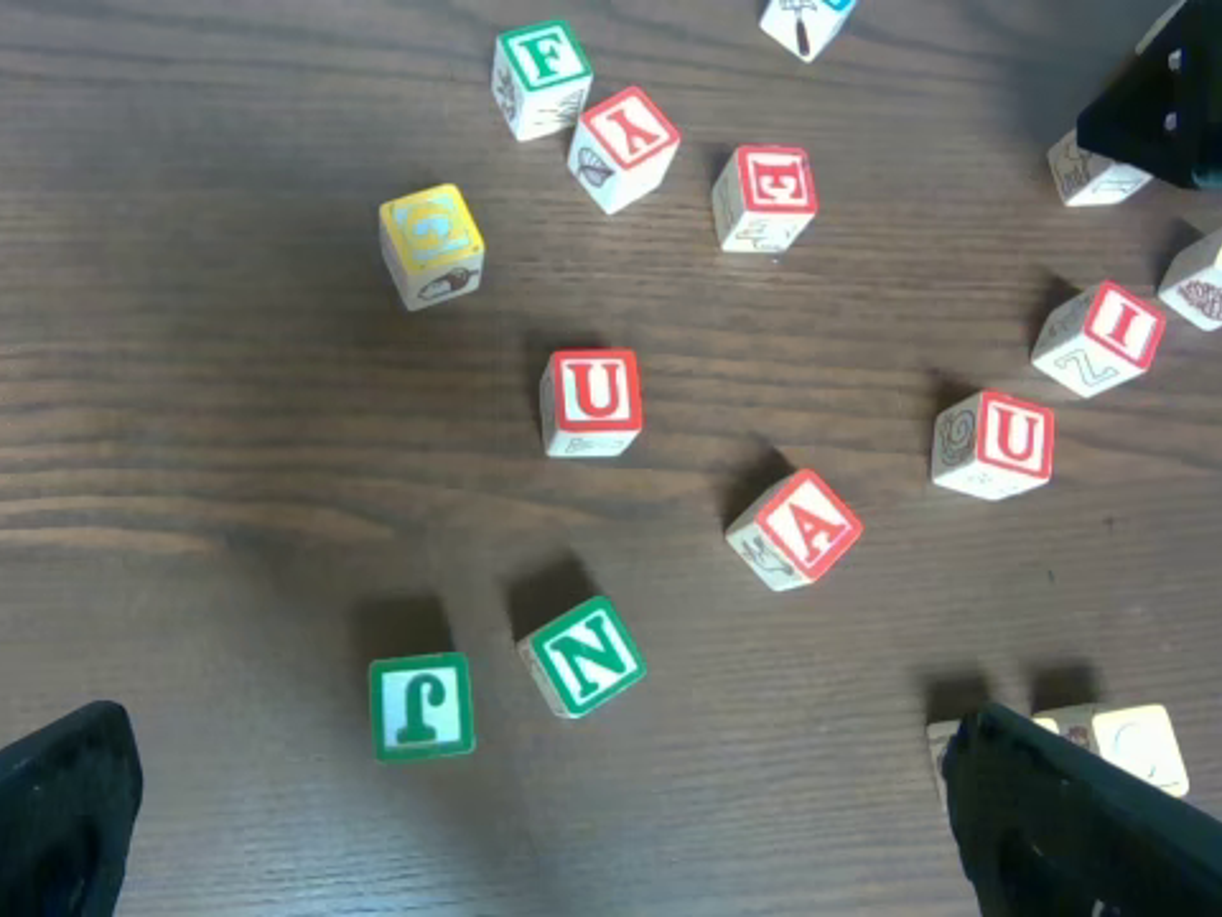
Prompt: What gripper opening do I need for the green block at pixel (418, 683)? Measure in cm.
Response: 3.0 cm.

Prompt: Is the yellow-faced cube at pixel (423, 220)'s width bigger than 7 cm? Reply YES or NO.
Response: NO.

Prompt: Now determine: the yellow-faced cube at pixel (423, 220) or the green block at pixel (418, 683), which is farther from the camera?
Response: The yellow-faced cube.

